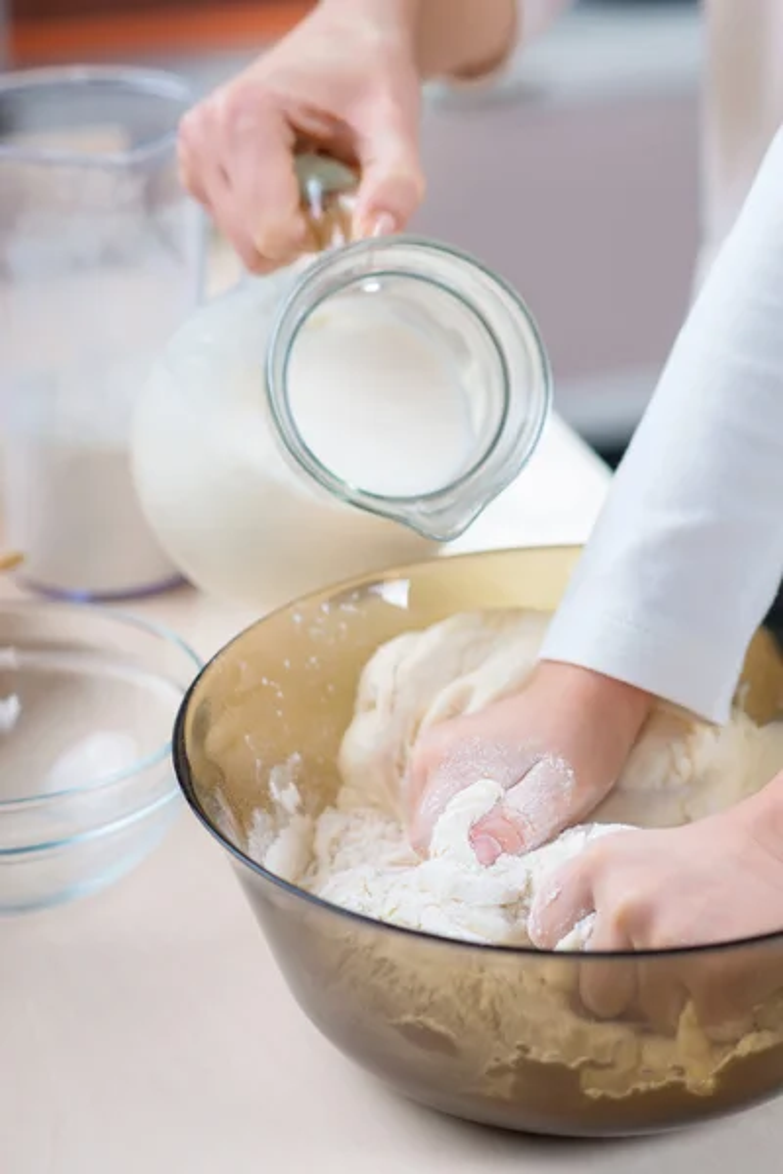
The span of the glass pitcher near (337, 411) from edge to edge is 13.1 cm.
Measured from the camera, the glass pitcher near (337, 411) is 96.3 cm away.
